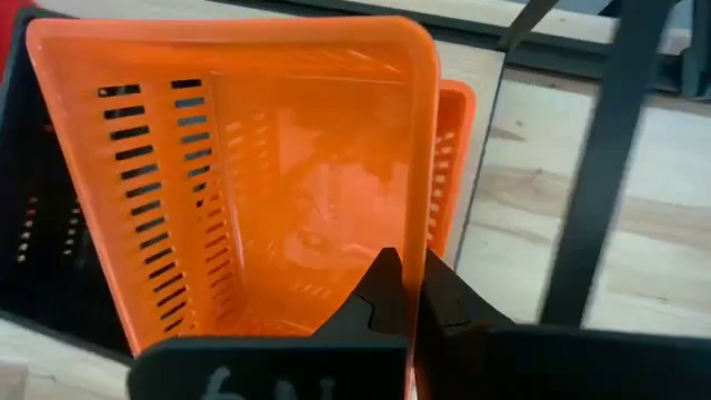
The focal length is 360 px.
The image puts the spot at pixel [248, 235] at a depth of 0.181 m.
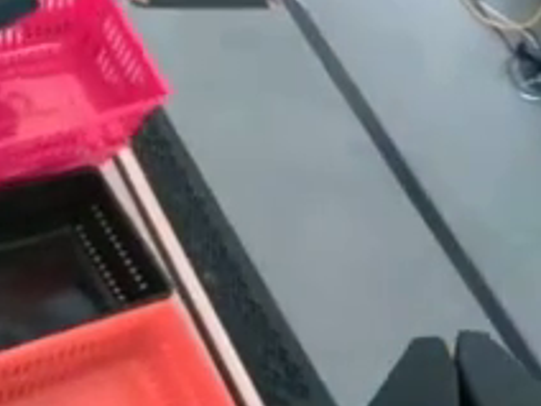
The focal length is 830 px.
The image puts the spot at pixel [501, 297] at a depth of 2.219 m.
